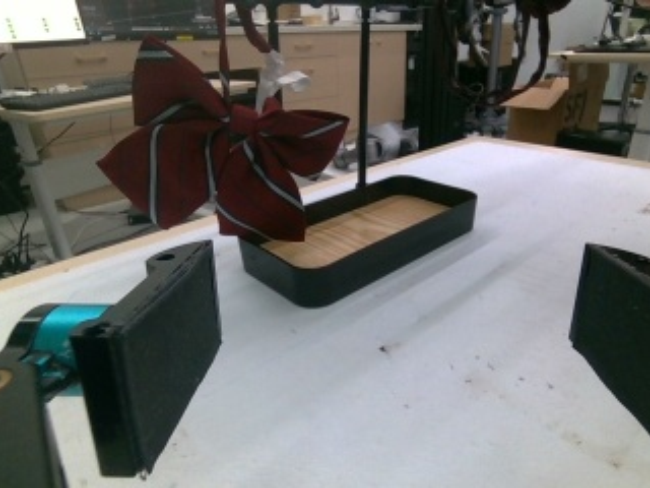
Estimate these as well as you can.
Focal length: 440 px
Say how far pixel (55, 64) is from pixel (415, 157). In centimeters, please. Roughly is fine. 210 centimeters
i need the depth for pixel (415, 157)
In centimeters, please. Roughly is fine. 62 centimeters
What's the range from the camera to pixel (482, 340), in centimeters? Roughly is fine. 25 centimeters
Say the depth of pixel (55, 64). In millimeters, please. 2075 millimeters
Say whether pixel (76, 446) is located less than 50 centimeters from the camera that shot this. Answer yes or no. Yes
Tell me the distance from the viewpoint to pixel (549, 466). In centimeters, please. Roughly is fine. 18 centimeters
